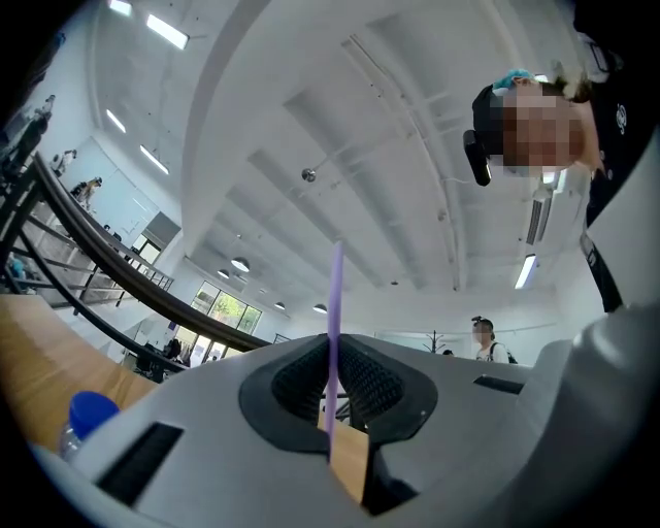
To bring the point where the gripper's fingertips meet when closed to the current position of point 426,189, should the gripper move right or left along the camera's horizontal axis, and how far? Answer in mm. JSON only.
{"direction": "right", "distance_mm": 1551}

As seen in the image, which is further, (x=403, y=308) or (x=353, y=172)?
(x=403, y=308)

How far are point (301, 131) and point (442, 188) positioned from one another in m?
2.466

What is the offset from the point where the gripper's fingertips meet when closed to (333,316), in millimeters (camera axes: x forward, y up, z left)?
(-8, 16, 7)

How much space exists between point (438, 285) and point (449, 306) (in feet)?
2.519

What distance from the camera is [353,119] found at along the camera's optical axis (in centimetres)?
174.4

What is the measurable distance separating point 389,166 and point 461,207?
144.2 centimetres

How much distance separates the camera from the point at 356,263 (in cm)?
477.0

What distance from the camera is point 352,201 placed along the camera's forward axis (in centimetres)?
303.6

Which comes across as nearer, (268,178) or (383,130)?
(383,130)

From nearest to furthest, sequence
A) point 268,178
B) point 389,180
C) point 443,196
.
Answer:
point 443,196
point 389,180
point 268,178

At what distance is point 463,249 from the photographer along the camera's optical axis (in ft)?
9.087

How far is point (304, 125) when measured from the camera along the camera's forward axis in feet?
6.397

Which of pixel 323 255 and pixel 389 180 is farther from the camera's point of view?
pixel 323 255

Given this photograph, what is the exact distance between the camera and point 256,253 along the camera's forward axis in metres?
5.377

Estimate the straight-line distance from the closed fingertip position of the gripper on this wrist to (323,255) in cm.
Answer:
470.4

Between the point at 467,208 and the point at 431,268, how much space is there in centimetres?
212.0

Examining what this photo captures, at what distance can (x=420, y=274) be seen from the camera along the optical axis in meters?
4.306

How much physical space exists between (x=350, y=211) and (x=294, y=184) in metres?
1.366

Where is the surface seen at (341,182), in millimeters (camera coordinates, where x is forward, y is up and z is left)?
(2710, 1481, -188)

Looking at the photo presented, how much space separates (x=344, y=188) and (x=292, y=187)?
123.4cm

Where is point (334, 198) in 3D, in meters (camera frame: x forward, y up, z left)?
(3.121, 1.320, -0.061)

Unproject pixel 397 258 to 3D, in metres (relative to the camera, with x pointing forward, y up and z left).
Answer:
(3.962, 0.085, -1.750)

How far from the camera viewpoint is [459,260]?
306.6 cm

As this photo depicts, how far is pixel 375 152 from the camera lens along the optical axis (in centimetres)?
206.1

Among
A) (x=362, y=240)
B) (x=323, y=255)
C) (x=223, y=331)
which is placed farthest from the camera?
(x=323, y=255)

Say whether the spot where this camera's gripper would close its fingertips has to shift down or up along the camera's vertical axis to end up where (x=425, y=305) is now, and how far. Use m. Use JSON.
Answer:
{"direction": "down", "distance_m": 1.404}
